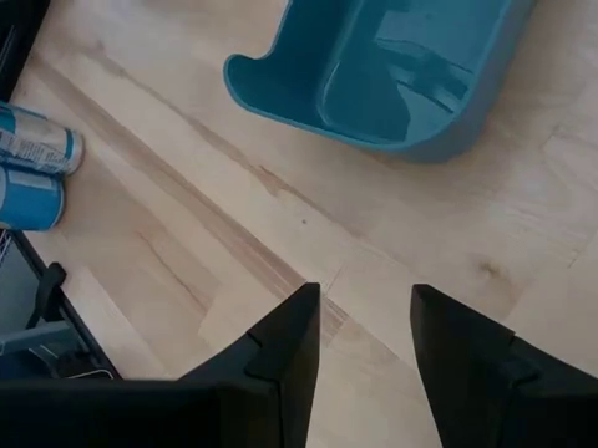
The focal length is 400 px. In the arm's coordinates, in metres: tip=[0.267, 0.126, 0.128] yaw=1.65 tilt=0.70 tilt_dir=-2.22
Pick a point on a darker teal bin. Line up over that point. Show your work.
Darker teal bin: at (379, 74)
Spot straight below the gripper: (477, 278)
Gap right in the picture ~ -0.059 m
Gap up in the picture ~ 0.134 m
Picture right, in the arm's axes = (cos(yaw), sin(yaw)) = (cos(1.65), sin(1.65)) = (-0.079, 0.997)
Picture up, in the arm's axes = (-sin(yaw), cos(yaw)) = (-0.997, -0.079)
Move = gap right * picture right + gap up * picture up = -0.059 * (-0.079, 0.997) + 0.134 * (-0.997, -0.079) = (-0.129, -0.069) m
New position = tip + move = (0.267, 0.126) + (-0.129, -0.069) = (0.138, 0.057) m
Length of the move = sqrt((-0.129)**2 + (-0.069)**2) = 0.146 m
Lined up before the move (within 0.02 m)? 0.146 >= 0.02, so no
